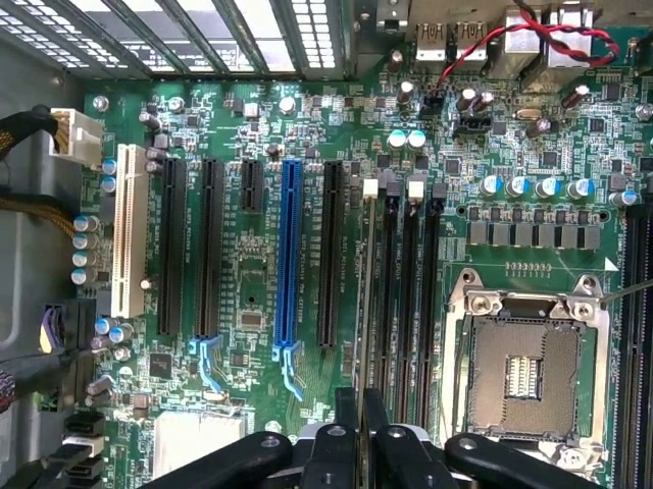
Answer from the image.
The ram stays where it is. Does the motherboard at column 254, row 133 need to be moved left or right to reach it?
=> right
Left or right: in which direction does the empty processor socket need to move to be horizontally centred, with the camera kept still?
=> left
In terms of width, is the empty processor socket larger than 31 millimetres?
=> yes
